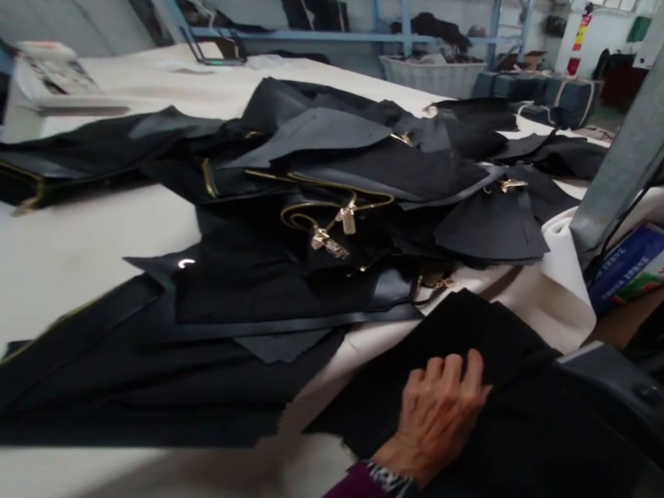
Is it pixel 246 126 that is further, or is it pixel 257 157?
pixel 246 126

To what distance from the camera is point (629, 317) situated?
0.588 metres

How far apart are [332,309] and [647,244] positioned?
2.653 feet

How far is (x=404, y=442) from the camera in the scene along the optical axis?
0.932 ft

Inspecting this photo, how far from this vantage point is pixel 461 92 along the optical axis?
309.8 cm

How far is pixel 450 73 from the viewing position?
9.429 ft

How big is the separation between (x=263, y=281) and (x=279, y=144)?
0.294 m

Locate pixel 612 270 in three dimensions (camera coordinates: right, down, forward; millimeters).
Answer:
(737, 83, 639)

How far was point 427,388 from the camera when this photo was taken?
0.301 metres

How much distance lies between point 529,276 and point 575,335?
0.140 meters

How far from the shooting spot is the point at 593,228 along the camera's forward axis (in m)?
0.326

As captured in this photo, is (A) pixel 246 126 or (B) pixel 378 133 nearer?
(B) pixel 378 133

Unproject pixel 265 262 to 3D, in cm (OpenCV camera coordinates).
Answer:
(-6.7, 2.0, 44.1)

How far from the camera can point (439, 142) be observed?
65.6 cm

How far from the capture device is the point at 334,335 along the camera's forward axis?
35.5cm

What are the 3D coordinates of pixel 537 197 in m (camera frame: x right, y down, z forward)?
(0.366, -0.133, 0.495)

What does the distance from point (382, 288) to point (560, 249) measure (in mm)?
247

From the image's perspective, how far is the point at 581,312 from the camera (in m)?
0.323

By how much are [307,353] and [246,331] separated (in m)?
0.071

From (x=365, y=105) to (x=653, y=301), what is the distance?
97.3 cm
